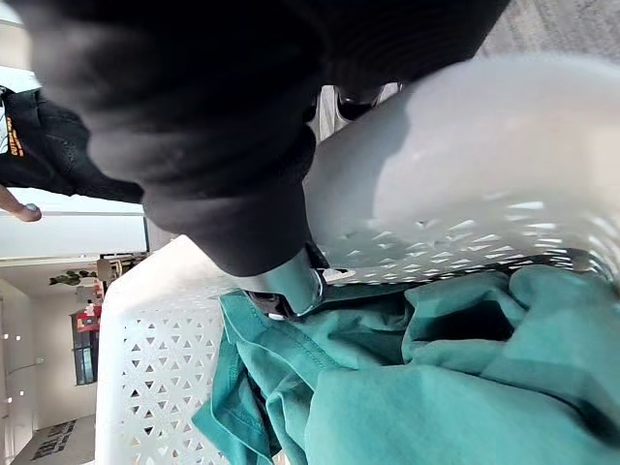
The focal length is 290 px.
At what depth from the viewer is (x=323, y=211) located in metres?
0.077

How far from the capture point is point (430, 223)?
0.239ft

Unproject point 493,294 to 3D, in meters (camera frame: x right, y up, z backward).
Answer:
(0.073, -0.019, -0.112)

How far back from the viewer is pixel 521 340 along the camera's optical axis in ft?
0.285

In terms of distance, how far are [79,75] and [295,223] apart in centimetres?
4.6

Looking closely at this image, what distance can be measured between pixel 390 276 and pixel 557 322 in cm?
5.4

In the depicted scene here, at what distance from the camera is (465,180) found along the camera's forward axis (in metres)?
0.061

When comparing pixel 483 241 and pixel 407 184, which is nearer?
pixel 407 184

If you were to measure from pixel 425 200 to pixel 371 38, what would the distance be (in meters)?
0.034

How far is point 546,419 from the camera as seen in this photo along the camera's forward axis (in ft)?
0.235

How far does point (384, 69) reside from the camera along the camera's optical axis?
0.197 feet

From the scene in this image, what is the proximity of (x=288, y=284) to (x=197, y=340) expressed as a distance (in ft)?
0.510

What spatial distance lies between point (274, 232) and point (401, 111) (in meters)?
0.038

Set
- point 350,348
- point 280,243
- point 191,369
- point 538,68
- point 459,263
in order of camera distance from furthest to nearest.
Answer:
point 191,369, point 350,348, point 459,263, point 280,243, point 538,68

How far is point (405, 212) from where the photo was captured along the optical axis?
6.9 cm

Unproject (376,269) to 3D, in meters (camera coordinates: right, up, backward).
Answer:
(0.028, -0.010, -0.111)

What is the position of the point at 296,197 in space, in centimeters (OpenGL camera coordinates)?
(-0.1, 1.0, -6.6)

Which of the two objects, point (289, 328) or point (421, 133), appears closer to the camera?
point (421, 133)

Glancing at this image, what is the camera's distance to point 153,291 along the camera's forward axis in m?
0.173

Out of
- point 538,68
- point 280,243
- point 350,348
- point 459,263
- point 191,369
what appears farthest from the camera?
point 191,369

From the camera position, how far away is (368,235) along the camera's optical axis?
0.258 feet

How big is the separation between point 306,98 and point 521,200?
0.053 meters

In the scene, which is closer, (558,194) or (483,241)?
(558,194)
